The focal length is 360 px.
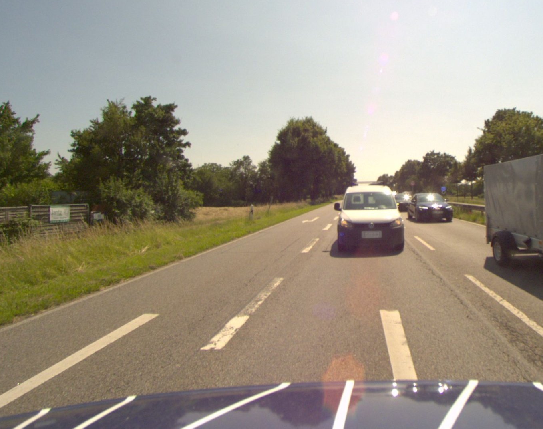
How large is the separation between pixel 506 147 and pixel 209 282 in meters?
40.4

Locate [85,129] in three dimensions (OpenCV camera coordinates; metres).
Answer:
(-13.85, -6.71, 31.98)

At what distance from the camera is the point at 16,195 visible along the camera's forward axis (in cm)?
2600

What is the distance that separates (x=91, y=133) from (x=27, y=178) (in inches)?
222

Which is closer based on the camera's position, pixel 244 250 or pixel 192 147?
pixel 244 250

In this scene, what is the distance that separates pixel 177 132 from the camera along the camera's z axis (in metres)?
34.0

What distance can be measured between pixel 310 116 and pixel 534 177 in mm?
52577

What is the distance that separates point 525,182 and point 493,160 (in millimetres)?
44968

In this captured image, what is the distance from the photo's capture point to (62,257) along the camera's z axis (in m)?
10.0

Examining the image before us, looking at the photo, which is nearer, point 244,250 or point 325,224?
point 244,250

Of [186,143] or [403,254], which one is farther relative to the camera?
[186,143]

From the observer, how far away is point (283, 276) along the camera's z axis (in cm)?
763

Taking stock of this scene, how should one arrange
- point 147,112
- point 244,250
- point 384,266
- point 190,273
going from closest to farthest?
point 384,266
point 190,273
point 244,250
point 147,112

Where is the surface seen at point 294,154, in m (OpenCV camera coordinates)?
(3.83, -8.87, 54.23)

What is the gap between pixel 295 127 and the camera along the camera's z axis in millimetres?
55652

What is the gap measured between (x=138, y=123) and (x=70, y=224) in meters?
12.9

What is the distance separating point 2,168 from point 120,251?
2423cm

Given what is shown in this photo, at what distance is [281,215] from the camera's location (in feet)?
89.7

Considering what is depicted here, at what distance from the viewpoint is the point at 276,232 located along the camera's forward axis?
16.5 m

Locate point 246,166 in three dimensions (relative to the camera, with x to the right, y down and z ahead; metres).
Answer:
(-4.28, -10.30, 79.73)

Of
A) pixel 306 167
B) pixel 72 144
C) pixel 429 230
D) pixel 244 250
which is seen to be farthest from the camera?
pixel 306 167

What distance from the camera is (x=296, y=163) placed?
175 ft

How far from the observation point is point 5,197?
27540 mm
